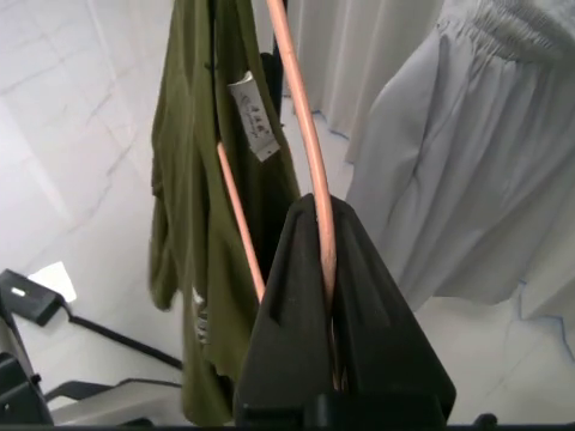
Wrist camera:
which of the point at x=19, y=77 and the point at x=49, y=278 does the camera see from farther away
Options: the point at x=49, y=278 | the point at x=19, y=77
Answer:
the point at x=19, y=77
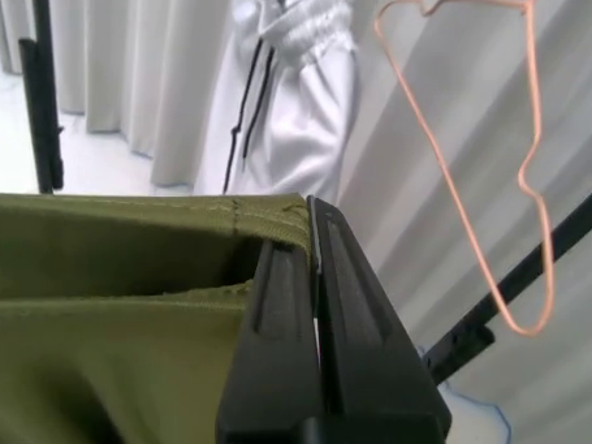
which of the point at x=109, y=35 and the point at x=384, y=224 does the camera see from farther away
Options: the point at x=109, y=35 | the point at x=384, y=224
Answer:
the point at x=109, y=35
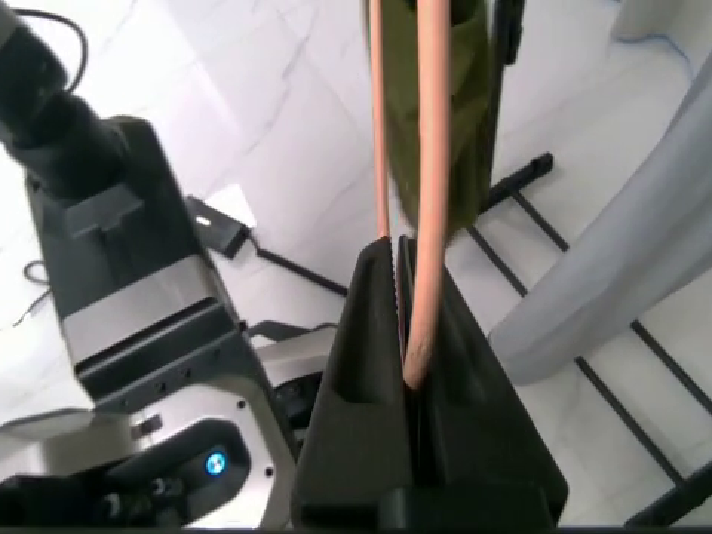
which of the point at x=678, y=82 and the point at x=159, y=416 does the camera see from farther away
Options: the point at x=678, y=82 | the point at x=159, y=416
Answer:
the point at x=678, y=82
